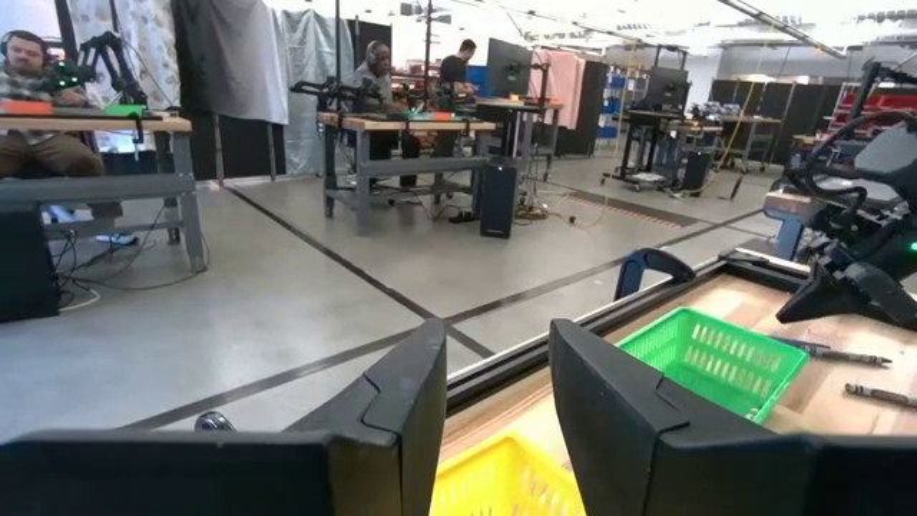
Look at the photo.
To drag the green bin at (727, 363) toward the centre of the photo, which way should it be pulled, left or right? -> left
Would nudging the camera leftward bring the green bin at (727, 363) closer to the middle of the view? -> no
